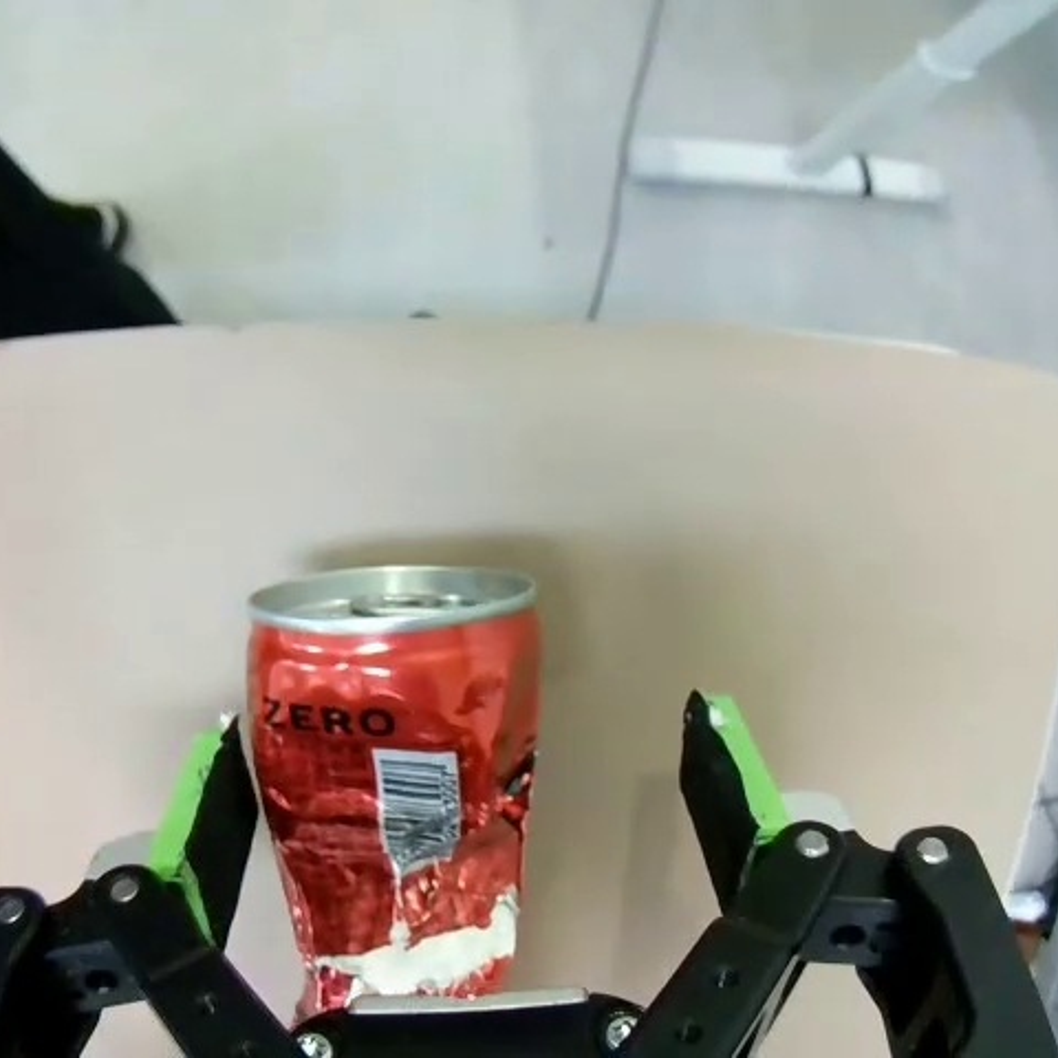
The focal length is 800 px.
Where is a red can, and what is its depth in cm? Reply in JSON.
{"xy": [391, 818], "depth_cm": 12.6}
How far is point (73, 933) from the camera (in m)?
0.09
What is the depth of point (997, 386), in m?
0.15
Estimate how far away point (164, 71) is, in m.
1.05
